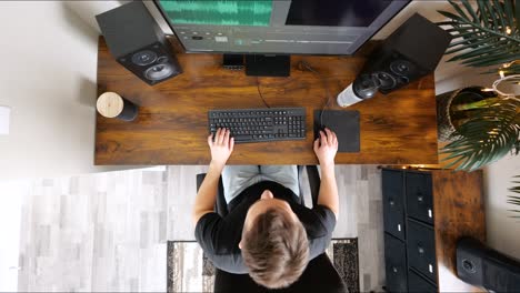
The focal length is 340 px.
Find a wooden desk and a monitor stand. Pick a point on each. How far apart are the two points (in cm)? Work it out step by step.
Wooden desk: at (221, 90), depth ≈ 154.9 cm
Monitor stand: at (268, 66), depth ≈ 156.2 cm
Difference in the image plane ≈ 24.3 cm
Depth difference = 156.2 - 154.9 = 1.3 cm
Straight-line distance = √(difference in the image plane² + depth difference²) = √(24.3² + 1.3²) = 24.3 cm
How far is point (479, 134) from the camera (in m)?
1.32
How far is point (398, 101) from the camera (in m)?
1.57
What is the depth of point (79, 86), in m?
1.41
